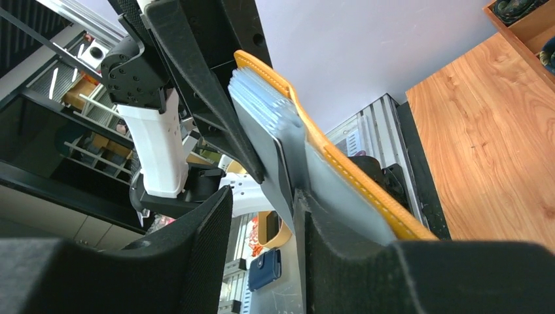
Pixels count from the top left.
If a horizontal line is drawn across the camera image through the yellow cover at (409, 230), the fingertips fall above it.
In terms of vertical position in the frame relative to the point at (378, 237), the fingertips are further up.
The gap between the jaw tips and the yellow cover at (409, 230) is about 0.08 m.
